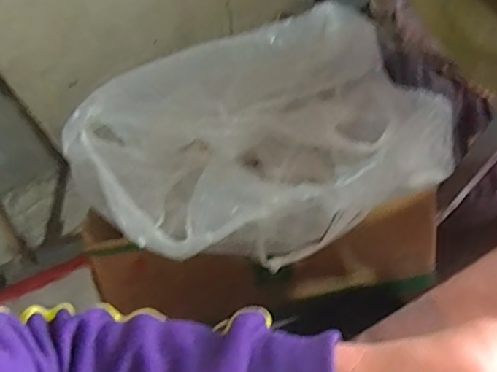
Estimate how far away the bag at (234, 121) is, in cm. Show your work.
Opposite edges: (122, 235), (439, 95)
Actual span ≈ 37.5 cm
Apparent span = sqrt((439 - 122)^2 + (235 - 95)^2) = 347 px
Focal length ≈ 520 px
Depth = focal length * actual span / apparent span = 520 * 37.5 / 347 = 56.2 cm
